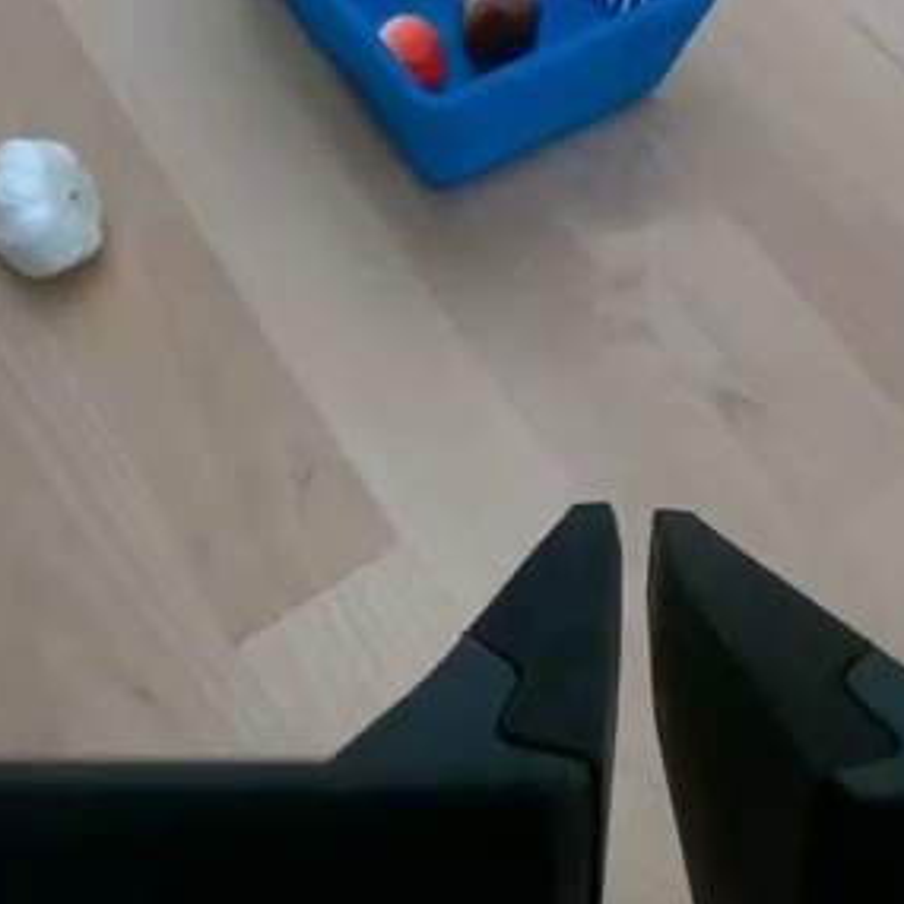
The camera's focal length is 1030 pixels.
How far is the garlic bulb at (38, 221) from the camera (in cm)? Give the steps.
Actual size ~ 3.6 cm
Endpoints: (38, 141), (38, 277)
Apparent size = 277 - 141 = 136 px
Distance from the camera = focal length * actual size / apparent size = 1030 * 3.6 / 136 = 27.3 cm
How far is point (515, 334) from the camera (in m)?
0.296
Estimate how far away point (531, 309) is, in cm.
30.0
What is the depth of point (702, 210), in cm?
32.3
